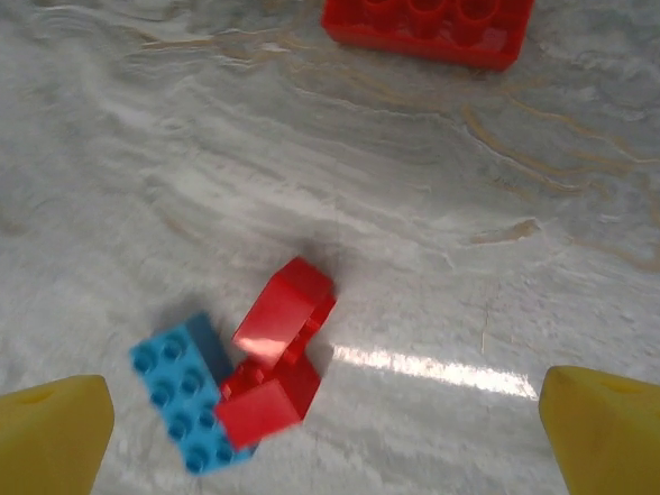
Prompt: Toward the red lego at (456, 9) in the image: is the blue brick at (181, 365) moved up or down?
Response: up

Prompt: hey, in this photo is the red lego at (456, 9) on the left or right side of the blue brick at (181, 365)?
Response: right

